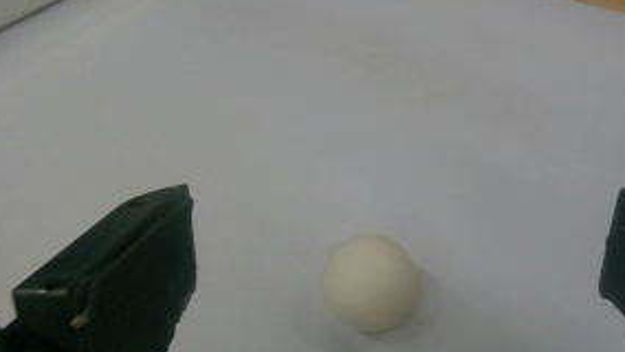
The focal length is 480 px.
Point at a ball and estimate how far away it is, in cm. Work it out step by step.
Pixel: (368, 284)
Edges: (322, 284), (421, 284)
Size in the image = 421 - 322 = 99 px
Physical size: about 4.1 cm
Depth = focal length * physical size / size in the image = 480 * 4.1 / 99 = 19.9 cm
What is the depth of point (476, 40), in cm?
34.4
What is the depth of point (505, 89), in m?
0.308
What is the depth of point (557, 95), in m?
0.302
